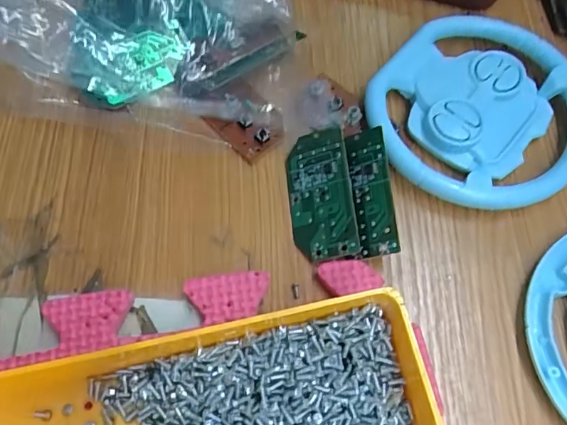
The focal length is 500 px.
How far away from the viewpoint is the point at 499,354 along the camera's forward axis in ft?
0.682

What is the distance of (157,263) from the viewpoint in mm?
223

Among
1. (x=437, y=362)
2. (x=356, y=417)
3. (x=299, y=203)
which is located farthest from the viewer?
(x=299, y=203)

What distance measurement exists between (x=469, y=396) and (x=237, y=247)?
112 millimetres

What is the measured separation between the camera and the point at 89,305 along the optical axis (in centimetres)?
20.1

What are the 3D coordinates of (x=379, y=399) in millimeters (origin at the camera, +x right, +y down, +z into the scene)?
(32, 63, 171)

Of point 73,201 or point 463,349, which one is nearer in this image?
point 463,349

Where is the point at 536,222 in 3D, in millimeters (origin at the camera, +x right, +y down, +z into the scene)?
(114, 4, 229)

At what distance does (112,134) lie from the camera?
0.236 m

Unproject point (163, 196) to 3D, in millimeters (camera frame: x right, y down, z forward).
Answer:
(-56, -7, 234)

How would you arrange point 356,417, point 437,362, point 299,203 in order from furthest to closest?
1. point 299,203
2. point 437,362
3. point 356,417

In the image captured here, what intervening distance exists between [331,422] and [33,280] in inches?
5.43

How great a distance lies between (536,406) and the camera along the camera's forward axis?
0.199 m

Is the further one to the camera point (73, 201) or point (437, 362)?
point (73, 201)

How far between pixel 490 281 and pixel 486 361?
35 millimetres

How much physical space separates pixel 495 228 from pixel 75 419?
0.189m

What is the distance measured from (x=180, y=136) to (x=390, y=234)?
0.356 feet

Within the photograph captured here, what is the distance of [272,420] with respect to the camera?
0.169 meters

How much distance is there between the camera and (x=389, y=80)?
0.246 metres

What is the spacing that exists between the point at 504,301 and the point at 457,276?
0.072 feet

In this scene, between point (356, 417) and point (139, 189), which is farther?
point (139, 189)

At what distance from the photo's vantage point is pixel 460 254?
0.734 ft

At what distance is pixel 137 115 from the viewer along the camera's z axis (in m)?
0.244
